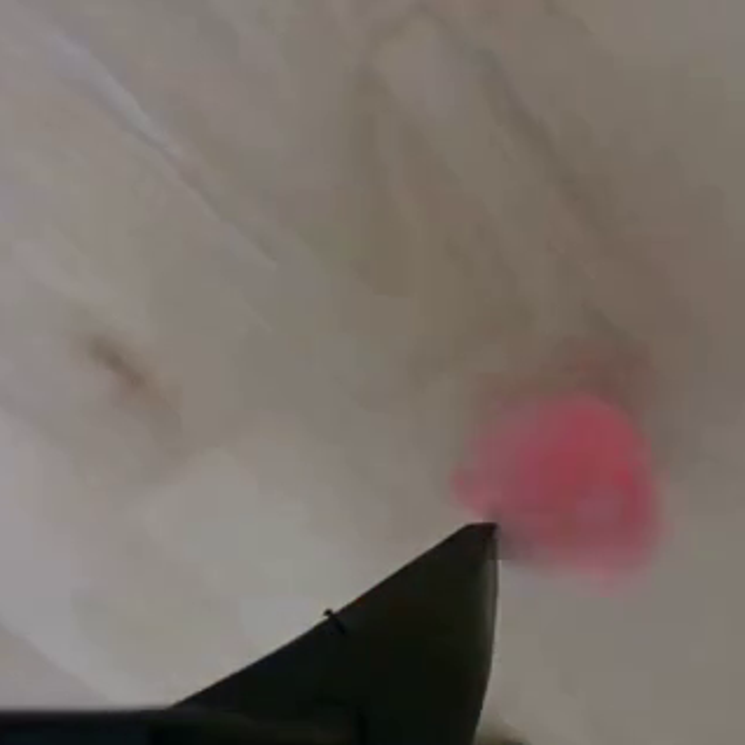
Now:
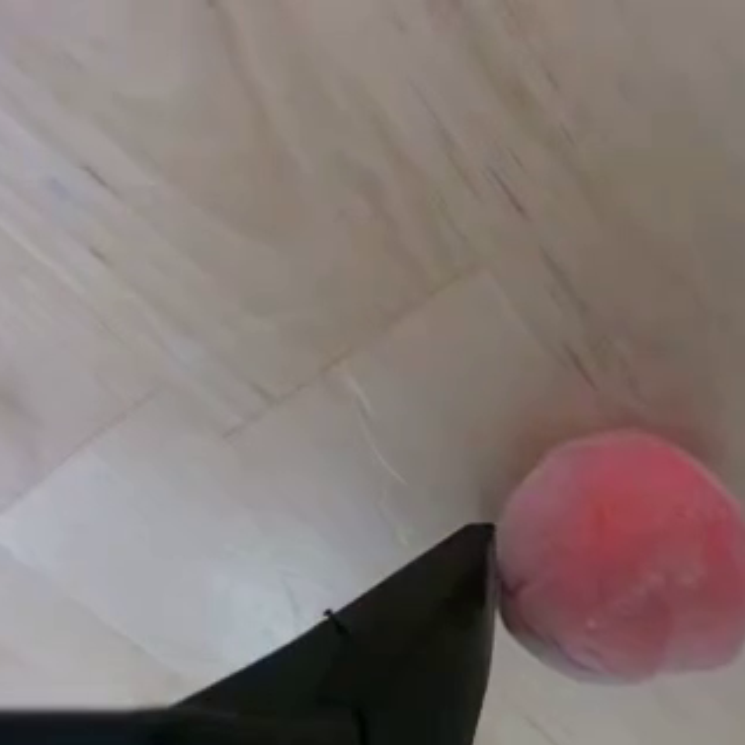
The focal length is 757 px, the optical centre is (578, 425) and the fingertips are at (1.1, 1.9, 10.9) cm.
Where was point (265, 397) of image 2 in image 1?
[364, 404]
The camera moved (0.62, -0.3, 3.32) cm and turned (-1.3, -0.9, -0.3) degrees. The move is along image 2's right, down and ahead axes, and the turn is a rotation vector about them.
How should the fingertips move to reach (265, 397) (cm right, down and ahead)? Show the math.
Same point in image 1: (364, 404)
Lens distortion: small
With the camera's turn undone = (364, 404) rotated by (1.3, 0.9, 0.3) degrees = (377, 386)
Parallax in x = 377 - 265 = 112 px
Pixels from centre = 377 - 578 = -201 px
Depth = (focal length * move right - pixels from centre * move ahead) / parallax = (757 * 0.62 - (-201) * 3.32) / 112 = (469.34 - (-667.32)) / 112 = 1136.66 / 112 = 10.1 cm
Right of the camera = (x - centre x) * depth / focal length = (265 - 578) * 10.1 / 757 = -4.2 cm
Down from the camera = (y - centre y) * depth / focal length = (397 - 425) * 10.1 / 757 = -0.4 cm
Offset = (right, down, depth) - fingertips = (-4.2, -0.4, 10.1) - (1.1, 1.9, 10.9) = (-5.3, -2.3, -0.8) cm
Between the fingers? no
